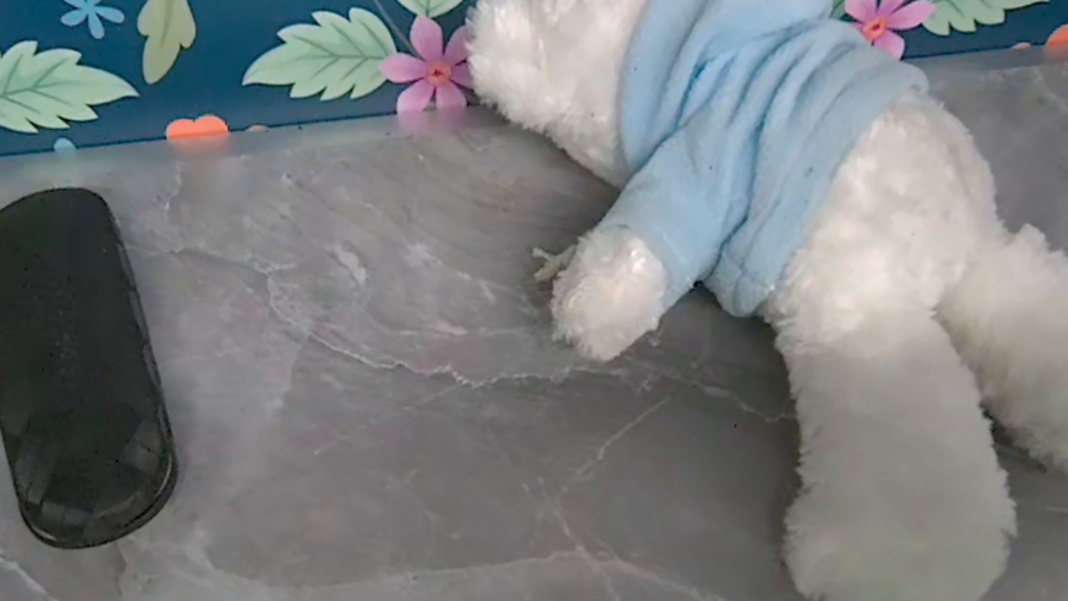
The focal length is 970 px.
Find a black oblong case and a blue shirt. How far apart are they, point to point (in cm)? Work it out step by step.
Black oblong case: pixel (59, 305), depth ≈ 39.1 cm
Blue shirt: pixel (752, 83), depth ≈ 36.1 cm
Gap across the image ≈ 28.1 cm
Depth gap = 39.1 - 36.1 = 3.0 cm
Straight-line distance = √(gap across the image² + depth gap²) = √(28.1² + 3.0²) = 28.3 cm
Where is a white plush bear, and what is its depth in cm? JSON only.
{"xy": [925, 305], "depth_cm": 34.7}
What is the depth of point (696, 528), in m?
0.376
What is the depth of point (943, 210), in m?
0.342
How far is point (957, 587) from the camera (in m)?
0.325
